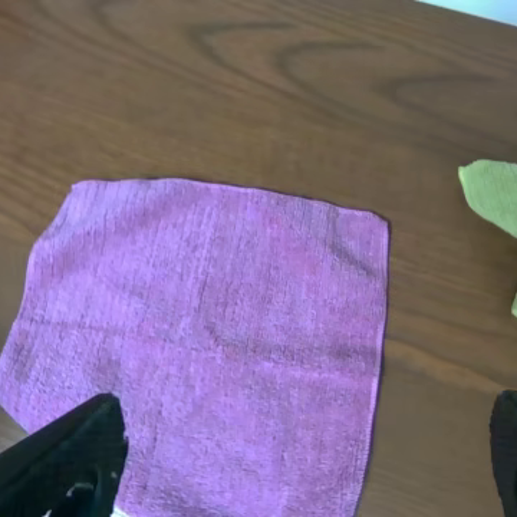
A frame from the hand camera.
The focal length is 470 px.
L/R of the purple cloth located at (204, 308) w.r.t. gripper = Left
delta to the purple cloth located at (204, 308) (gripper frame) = 82 mm to the left / 131 mm down / 266 mm forward
